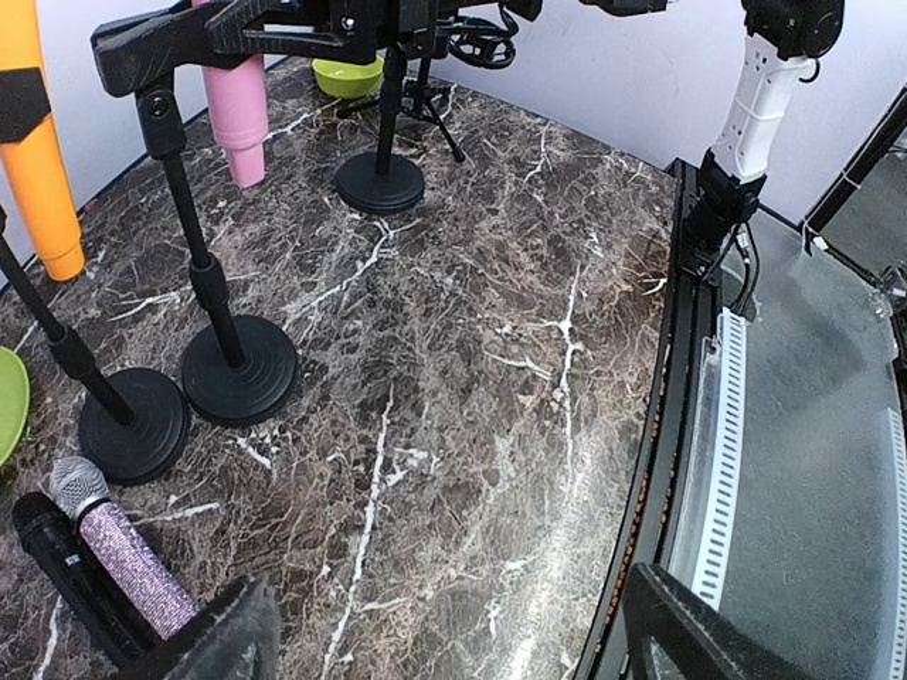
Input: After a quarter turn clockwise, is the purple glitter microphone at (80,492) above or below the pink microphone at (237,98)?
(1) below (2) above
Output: 2
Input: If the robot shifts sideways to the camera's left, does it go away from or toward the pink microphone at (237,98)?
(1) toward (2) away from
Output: 1
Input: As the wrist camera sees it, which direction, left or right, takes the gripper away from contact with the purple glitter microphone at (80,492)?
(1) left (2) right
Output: 2
